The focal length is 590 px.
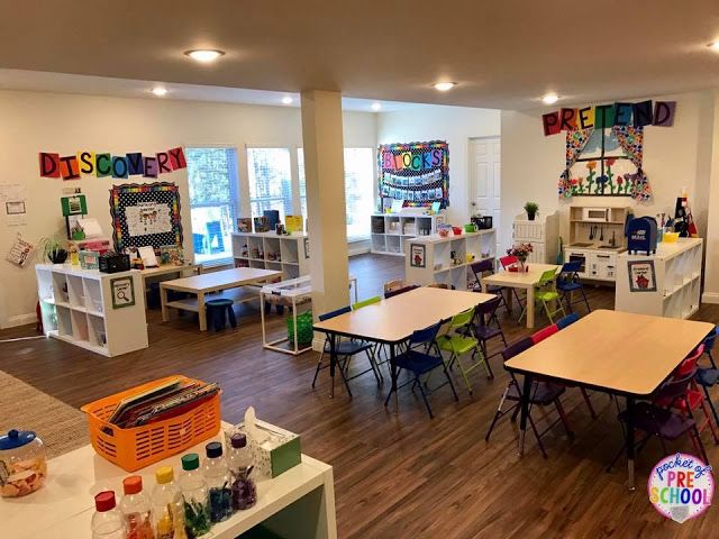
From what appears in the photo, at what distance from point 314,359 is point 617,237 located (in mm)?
5351

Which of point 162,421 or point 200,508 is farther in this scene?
point 162,421

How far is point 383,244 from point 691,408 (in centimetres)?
988

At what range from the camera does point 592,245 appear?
9062 mm

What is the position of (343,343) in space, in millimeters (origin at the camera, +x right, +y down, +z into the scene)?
(-154, 694, 5609)

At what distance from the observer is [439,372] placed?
18.9 ft

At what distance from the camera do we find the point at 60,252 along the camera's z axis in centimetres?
747

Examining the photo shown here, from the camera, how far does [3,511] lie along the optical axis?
1.87m

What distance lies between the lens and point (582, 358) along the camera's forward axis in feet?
12.7

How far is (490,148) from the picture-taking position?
1186cm

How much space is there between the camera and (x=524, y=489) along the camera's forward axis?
367 cm

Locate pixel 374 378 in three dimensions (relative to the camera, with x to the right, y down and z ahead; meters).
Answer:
(0.14, 1.04, 5.63)

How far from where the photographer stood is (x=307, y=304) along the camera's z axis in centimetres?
874

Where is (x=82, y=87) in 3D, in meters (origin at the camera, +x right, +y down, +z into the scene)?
(-3.72, -2.45, 8.00)

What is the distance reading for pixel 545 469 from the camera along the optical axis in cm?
388

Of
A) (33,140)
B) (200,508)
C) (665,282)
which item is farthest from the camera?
(33,140)

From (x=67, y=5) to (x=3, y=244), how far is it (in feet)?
20.5

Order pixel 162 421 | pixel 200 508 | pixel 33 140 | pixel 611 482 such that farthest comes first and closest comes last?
pixel 33 140 > pixel 611 482 > pixel 162 421 > pixel 200 508

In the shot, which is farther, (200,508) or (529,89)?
(529,89)

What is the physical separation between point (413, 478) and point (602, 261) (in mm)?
5865

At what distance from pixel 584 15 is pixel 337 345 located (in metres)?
3.34

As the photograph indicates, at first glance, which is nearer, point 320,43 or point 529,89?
point 320,43

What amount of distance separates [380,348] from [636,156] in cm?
510
